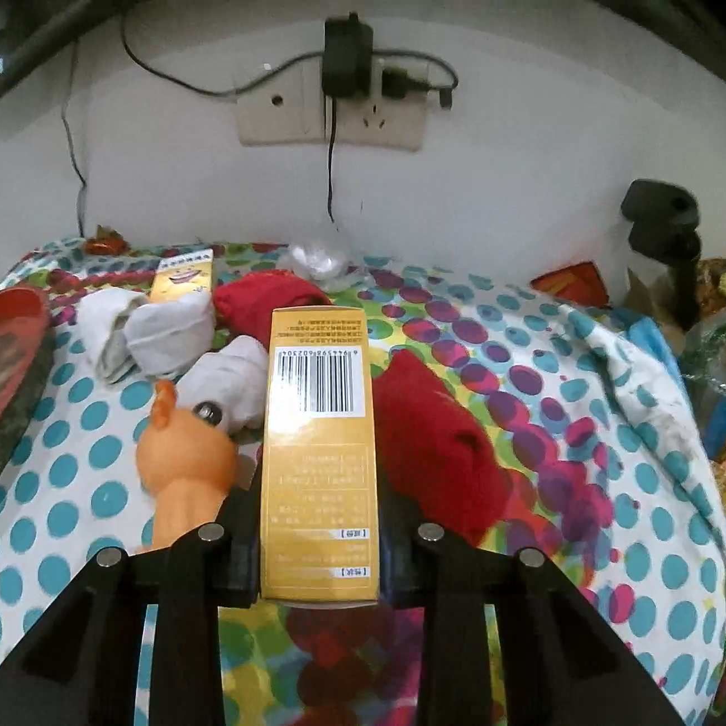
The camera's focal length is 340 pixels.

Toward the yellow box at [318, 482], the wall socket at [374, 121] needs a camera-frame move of 1.8 inches left, 9.6 inches down and 5.8 inches back.
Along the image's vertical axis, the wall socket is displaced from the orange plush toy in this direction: up.
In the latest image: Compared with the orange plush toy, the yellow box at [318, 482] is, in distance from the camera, closer.
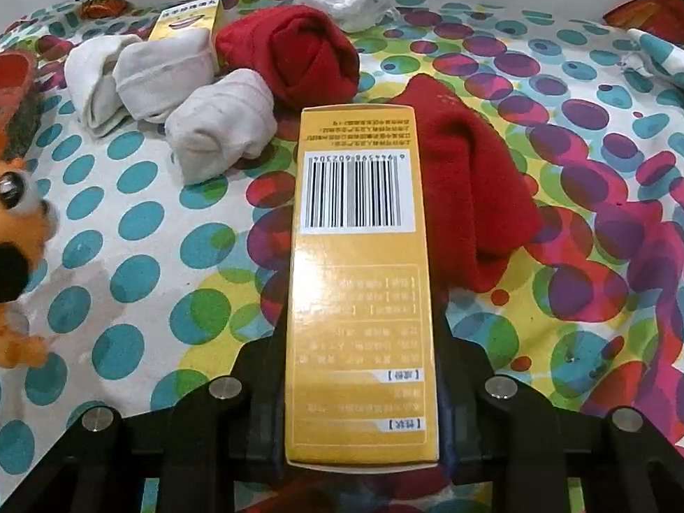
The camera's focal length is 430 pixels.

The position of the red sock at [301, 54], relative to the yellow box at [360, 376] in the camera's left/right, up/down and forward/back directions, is 1.2 inches left, 4.1 inches up and 4.9 inches forward.
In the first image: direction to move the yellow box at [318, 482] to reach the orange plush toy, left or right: left
